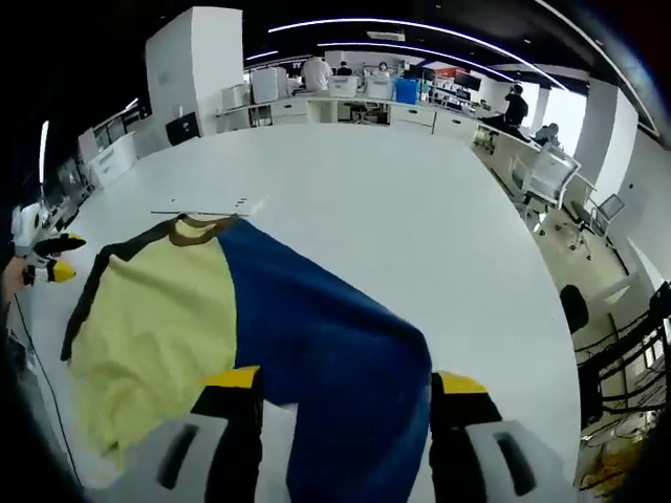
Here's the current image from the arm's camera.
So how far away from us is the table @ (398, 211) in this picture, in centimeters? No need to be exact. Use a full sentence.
The camera sees the table @ (398, 211) at a depth of 30 cm.
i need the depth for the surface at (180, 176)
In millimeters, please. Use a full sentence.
In camera coordinates, the surface at (180, 176) has a depth of 441 mm.
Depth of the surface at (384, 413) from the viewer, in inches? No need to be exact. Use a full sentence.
From the lens, the surface at (384, 413) is about 5 in away.
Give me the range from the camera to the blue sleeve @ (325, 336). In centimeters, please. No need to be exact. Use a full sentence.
From where the picture was taken, the blue sleeve @ (325, 336) is about 17 cm away.
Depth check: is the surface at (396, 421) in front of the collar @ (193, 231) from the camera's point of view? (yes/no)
Yes.
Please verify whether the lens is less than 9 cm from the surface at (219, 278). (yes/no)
No.
